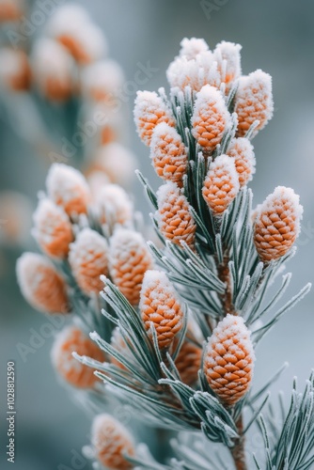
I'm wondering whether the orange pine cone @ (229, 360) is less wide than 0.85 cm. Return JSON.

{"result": false}

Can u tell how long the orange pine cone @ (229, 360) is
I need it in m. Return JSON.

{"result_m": 0.035}

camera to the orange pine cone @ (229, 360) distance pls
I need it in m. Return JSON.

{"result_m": 0.338}

